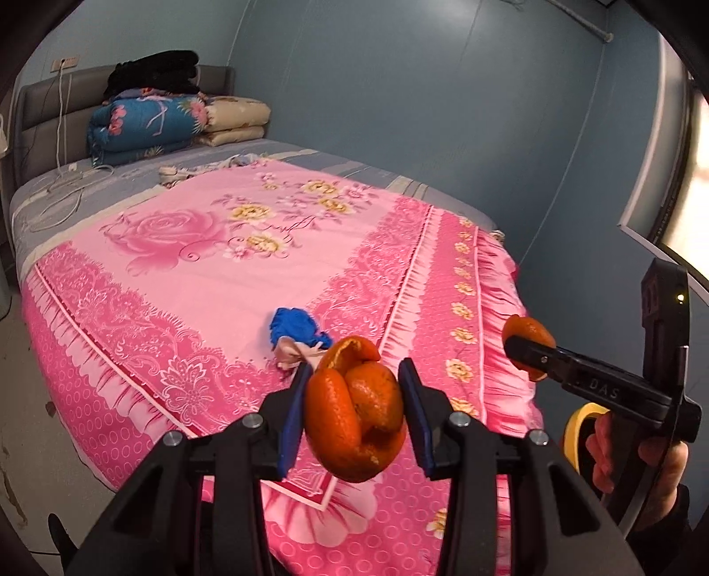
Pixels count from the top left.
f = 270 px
| distance from camera to the spot at (313,383) | 103 millimetres |
| the spot at (512,289) depth estimate | 696 millimetres |
| the spot at (159,106) to the spot at (403,249) depth separation | 126 millimetres |
| the spot at (331,205) observed depth | 810 millimetres |
| the spot at (473,210) camera distance | 1496 millimetres |
